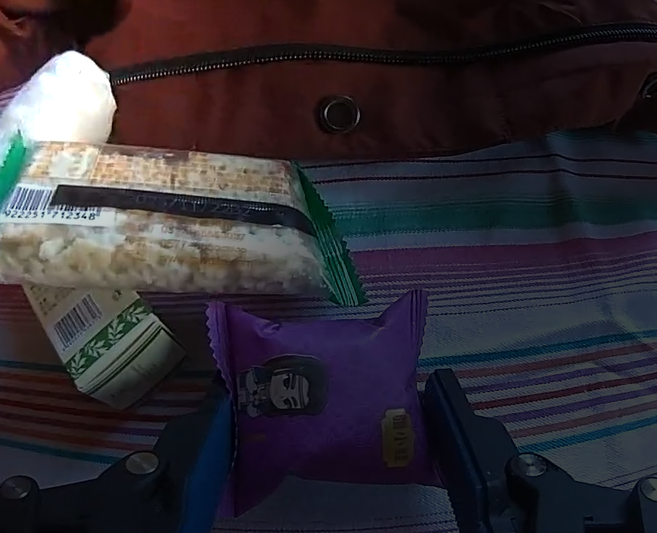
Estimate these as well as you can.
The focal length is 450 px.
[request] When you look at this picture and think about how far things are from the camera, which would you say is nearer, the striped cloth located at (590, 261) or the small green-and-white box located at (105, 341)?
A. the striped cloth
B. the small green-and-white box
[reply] B
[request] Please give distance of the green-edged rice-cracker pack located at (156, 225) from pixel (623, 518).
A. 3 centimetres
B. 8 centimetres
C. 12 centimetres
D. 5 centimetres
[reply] C
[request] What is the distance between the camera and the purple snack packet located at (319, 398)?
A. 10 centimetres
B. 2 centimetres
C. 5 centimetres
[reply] A
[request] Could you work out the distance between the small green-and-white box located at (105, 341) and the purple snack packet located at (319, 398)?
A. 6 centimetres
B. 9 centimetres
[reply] A
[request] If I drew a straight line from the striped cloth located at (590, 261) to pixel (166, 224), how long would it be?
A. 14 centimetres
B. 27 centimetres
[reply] A
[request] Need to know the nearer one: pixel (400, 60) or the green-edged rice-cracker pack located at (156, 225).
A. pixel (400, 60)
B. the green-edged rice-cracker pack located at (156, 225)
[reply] B
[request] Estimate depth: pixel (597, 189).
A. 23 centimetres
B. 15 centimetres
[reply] B
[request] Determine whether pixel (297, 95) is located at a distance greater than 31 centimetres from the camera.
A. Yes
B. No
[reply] B
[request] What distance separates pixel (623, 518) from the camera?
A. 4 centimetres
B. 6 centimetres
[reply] B
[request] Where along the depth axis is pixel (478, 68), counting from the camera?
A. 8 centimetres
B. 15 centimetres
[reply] B
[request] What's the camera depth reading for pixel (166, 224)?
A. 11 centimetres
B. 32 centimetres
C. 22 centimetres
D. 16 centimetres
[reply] A
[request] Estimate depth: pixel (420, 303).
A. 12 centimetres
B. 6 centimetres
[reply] A
